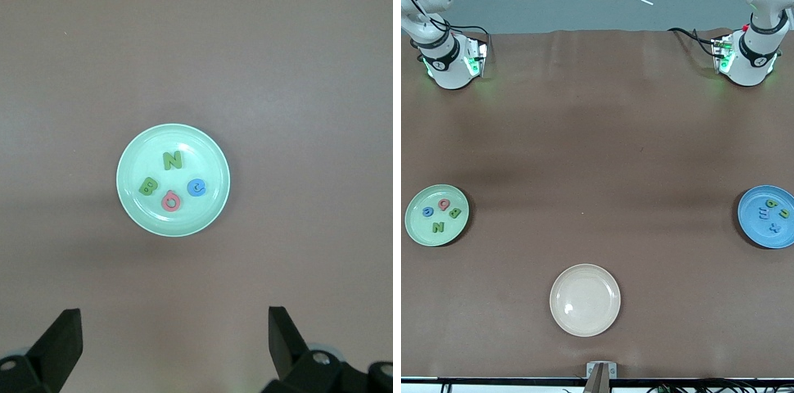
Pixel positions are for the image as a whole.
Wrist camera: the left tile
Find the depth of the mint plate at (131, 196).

Along the camera's viewing axis, the mint plate at (131, 196) is 56.8 cm out.

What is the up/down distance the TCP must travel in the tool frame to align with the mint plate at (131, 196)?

In the gripper frame, the vertical correction needed to align with the mint plate at (131, 196) is 1.4 cm up.

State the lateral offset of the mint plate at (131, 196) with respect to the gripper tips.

The sideways correction needed to align the end effector with the mint plate at (131, 196) is 10.1 cm to the left.

